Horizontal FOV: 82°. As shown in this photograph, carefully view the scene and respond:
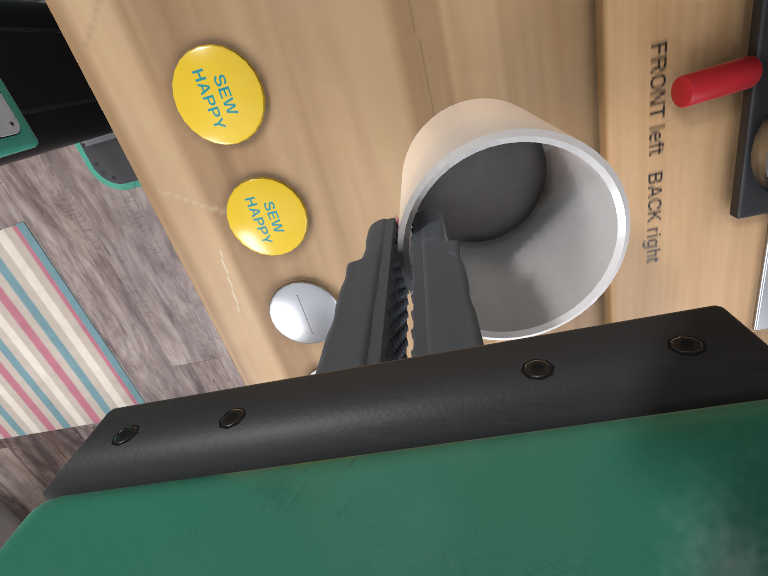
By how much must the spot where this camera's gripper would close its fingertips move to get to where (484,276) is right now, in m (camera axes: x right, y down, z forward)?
(0.038, 0.014, 0.032)

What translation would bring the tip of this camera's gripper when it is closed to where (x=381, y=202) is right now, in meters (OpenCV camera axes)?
(-0.013, -0.039, 0.117)

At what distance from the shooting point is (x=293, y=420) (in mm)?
71

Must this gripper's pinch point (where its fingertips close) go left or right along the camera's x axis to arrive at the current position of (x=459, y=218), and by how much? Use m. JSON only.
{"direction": "right", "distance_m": 0.031}

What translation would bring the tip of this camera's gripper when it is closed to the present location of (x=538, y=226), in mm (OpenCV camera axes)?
(68, -12, 43)

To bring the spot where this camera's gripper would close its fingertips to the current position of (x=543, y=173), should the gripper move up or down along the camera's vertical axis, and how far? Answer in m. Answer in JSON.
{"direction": "up", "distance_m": 0.041}

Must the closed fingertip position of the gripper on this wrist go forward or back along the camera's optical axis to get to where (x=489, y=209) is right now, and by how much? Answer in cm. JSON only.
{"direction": "forward", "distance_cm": 6.0}

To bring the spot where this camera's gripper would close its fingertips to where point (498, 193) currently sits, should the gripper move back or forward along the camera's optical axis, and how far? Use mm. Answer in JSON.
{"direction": "forward", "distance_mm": 55}

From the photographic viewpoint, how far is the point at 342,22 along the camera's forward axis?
9.93 inches

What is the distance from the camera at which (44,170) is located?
48.85 inches

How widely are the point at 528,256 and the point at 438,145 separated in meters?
0.08

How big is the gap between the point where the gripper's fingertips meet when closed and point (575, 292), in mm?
68

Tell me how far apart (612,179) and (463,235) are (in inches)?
4.46

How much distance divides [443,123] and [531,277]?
79 millimetres

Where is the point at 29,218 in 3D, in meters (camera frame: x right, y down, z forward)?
(-1.049, -0.206, 1.315)

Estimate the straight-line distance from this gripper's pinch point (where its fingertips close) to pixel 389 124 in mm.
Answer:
125

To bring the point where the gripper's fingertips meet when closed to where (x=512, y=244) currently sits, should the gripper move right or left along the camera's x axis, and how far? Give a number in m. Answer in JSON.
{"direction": "right", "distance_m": 0.057}

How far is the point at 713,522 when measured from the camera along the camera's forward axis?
42 millimetres

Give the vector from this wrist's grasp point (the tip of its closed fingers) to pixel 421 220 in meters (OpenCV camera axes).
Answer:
(0.003, -0.006, -0.018)

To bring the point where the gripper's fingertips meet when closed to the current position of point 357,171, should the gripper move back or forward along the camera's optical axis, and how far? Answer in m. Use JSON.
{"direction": "forward", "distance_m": 0.108}
